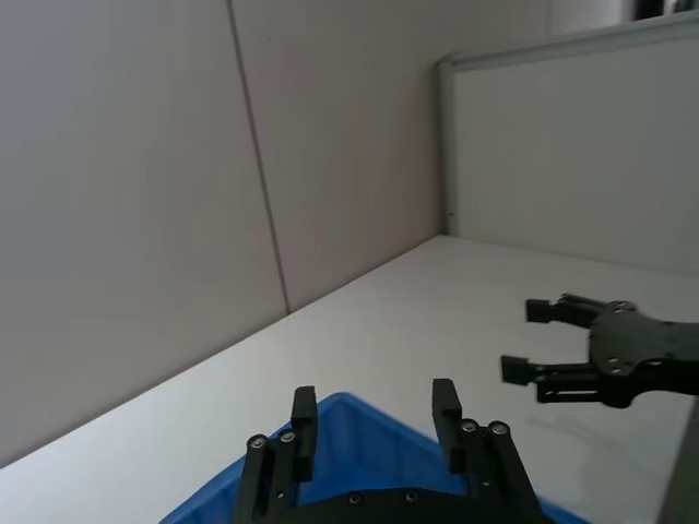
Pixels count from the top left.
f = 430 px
depth at the point at <56, 129> (inches)	16
range the point at <339, 295> to the point at <653, 326> (inches)	19
true distance the point at <56, 129> to the point at <443, 314> (inches)	20
viewer distance to the point at <198, 394> (inches)	20
